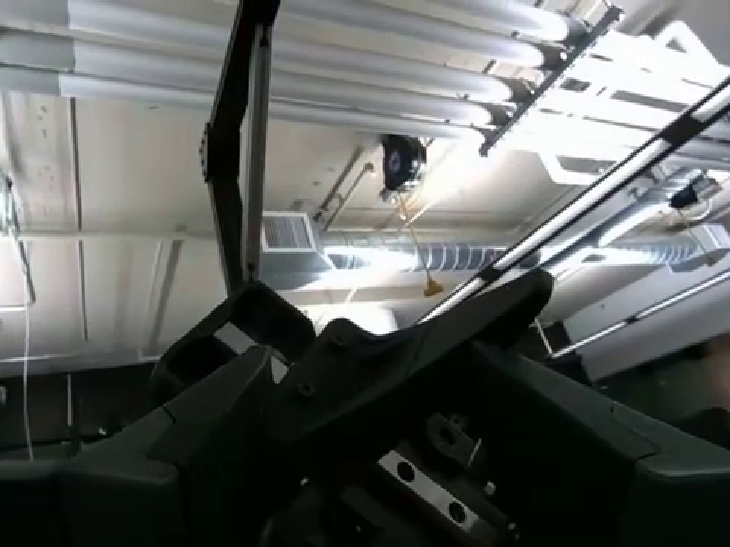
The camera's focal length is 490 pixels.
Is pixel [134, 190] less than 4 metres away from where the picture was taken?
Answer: yep
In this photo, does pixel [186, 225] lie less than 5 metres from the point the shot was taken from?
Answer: yep
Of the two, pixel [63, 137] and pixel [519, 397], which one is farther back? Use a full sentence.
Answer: Given pixel [63, 137] and pixel [519, 397], the farther one from the lens is pixel [63, 137].
